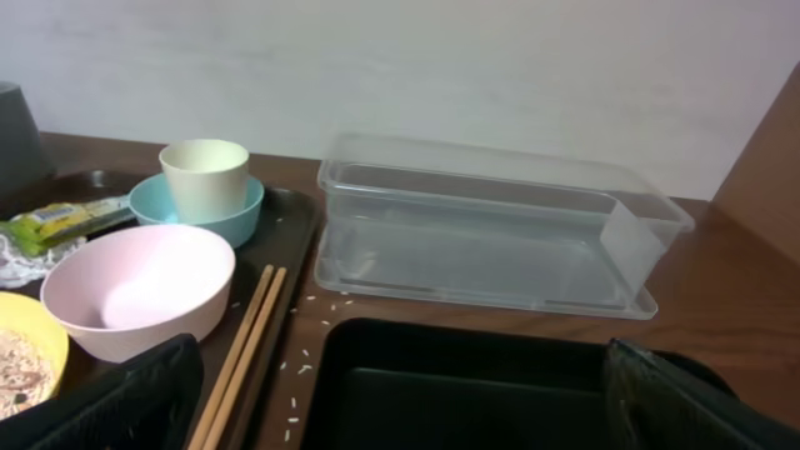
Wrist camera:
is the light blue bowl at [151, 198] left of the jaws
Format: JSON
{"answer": true}
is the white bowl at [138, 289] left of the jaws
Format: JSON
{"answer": true}
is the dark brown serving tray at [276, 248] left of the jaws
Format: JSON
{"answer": true}
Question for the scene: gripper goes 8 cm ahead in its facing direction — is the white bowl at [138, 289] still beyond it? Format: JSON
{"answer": true}
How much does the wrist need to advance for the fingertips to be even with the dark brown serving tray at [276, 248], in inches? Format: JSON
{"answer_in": 11.1}
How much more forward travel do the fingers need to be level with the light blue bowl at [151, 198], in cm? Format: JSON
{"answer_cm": 28.8}
